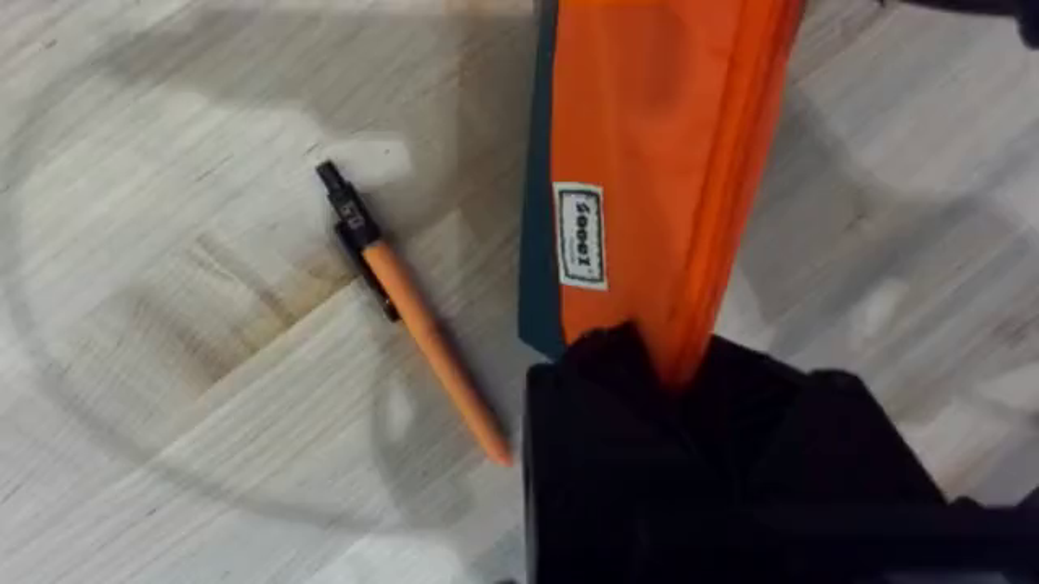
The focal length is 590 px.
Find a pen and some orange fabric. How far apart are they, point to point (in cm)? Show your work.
Pen: pixel (380, 266), depth: about 22.2 cm
Orange fabric: pixel (669, 64), depth: about 16.7 cm
Offset in the image plane: about 10.9 cm
Depth offset = 22.2 - 16.7 = 5.5 cm
Distance = sqrt(offset in the image plane^2 + depth offset^2) = sqrt(10.9^2 + 5.5^2) = 12.2 cm
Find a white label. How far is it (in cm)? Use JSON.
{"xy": [578, 244], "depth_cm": 21.0}
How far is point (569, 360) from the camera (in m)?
0.17
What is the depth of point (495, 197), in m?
0.24
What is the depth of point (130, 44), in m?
0.19
